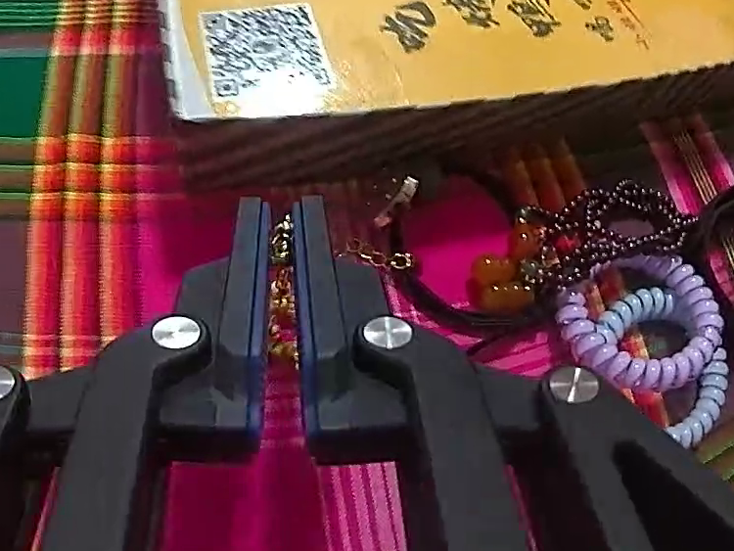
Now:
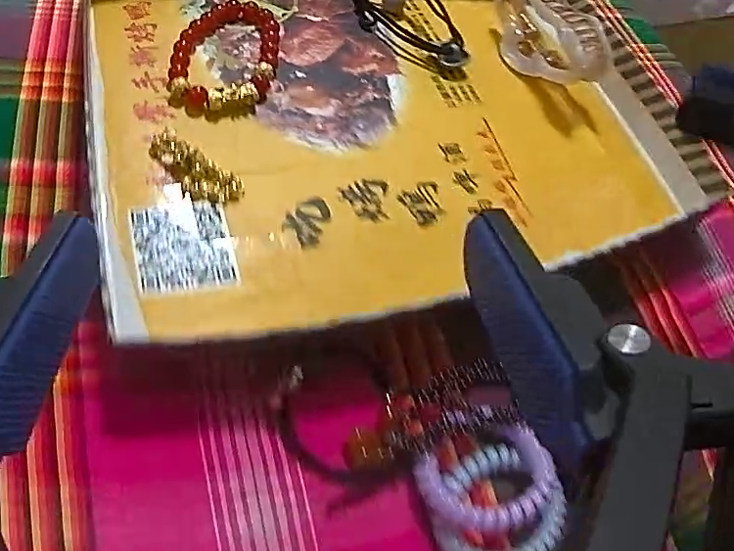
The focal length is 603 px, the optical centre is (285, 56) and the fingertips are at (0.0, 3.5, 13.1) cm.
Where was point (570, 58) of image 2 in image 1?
out of view
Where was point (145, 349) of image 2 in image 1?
[219, 142]
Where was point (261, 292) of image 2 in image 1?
[360, 94]
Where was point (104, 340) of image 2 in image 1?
[169, 153]
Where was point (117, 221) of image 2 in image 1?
[188, 24]
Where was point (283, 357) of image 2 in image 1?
[390, 174]
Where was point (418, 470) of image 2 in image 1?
[562, 313]
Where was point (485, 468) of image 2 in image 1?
[639, 314]
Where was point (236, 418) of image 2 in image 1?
[336, 243]
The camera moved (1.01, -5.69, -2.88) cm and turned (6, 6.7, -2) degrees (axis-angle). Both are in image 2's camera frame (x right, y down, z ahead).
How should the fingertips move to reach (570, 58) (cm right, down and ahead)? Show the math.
Same point in image 1: out of view, so can't triangulate
Estimated depth ≈ 31.9 cm
Right of the camera ≈ 16.4 cm
Down from the camera ≈ 0.1 cm
Offset = (right, down, depth) − fingertips = (16.4, 0.1, 31.9) − (0.0, 3.5, 13.1) = (16.4, -3.4, 18.8) cm
Between the fingers? no
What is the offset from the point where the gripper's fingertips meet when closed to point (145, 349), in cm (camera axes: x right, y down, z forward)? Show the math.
Same point in image 1: (219, 142)
Lens distortion: too large to triangulate
Estimated depth ≈ 16.8 cm
Right of the camera ≈ -4.3 cm
Down from the camera ≈ 9.1 cm
Offset = (right, down, depth) − fingertips = (-4.3, 9.1, 16.8) − (0.0, 3.5, 13.1) = (-4.3, 5.6, 3.7) cm
Between the fingers? no
